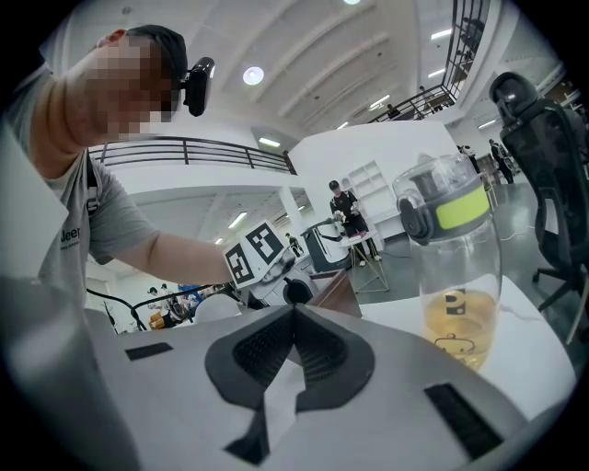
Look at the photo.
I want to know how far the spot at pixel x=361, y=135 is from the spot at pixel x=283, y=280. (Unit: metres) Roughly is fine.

roughly 3.77 metres

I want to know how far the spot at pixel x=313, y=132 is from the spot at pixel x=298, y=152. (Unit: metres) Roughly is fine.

roughly 4.03 metres

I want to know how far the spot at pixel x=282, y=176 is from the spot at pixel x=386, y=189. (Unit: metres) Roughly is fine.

roughly 2.52 metres

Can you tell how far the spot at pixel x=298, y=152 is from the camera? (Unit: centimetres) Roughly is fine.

roughly 377 centimetres

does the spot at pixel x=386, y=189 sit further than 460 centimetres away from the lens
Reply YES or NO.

NO

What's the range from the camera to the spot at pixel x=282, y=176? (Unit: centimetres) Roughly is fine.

roughly 344 centimetres

